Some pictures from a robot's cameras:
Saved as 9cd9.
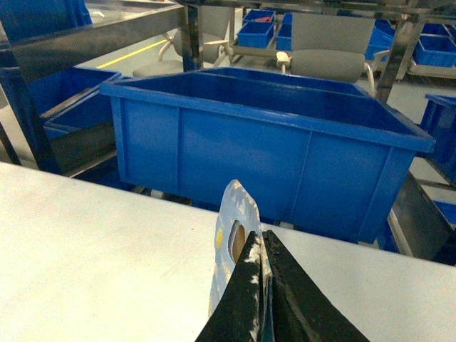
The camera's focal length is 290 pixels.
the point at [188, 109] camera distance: 41.2 cm
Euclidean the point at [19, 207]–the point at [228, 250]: 38.0 cm
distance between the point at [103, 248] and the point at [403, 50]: 94.6 cm
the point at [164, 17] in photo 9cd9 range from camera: 85.7 cm
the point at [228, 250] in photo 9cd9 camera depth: 13.0 cm
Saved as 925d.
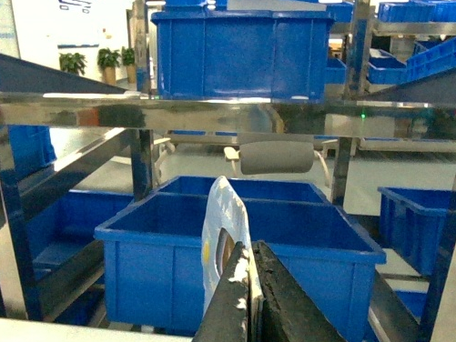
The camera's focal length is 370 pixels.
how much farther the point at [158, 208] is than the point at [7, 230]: 41.8 cm
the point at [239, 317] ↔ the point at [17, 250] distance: 58.6 cm
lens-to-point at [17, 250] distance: 54.9 cm
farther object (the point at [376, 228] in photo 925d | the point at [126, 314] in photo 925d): the point at [376, 228] in photo 925d
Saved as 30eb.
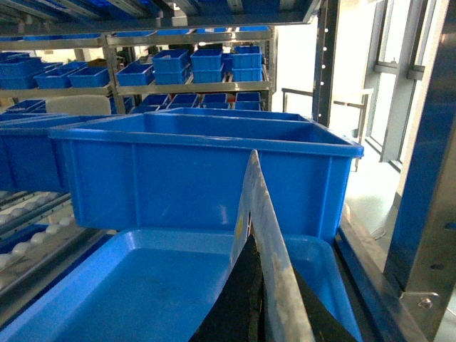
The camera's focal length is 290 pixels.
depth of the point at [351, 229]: 44.3 cm
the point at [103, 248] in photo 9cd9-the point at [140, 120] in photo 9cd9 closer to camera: the point at [103, 248] in photo 9cd9
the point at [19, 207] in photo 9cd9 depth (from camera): 37.9 cm
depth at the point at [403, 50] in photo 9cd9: 84.5 cm
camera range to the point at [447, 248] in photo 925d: 47.8 cm
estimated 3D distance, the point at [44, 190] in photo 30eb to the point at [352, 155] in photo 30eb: 78.0 cm
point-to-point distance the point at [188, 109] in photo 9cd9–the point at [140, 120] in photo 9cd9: 8.7 cm
